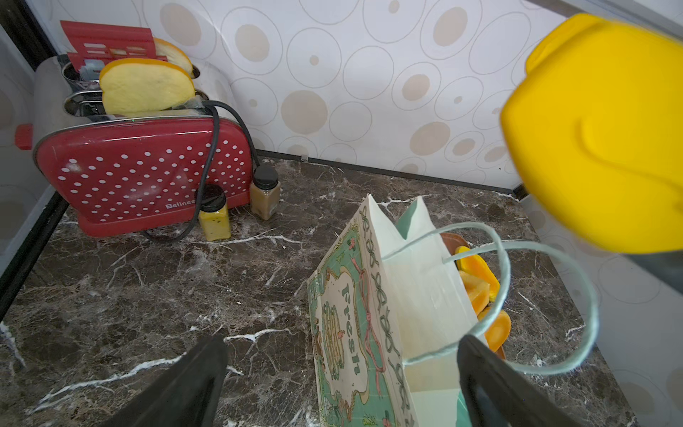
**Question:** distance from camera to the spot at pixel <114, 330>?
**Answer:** 0.338 m

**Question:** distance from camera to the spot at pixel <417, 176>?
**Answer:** 0.719 m

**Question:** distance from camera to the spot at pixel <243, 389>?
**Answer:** 0.345 m

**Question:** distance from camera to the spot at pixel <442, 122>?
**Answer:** 0.595 m

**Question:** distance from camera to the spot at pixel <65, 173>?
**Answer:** 0.284 m

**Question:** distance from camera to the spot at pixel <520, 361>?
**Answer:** 0.493 m

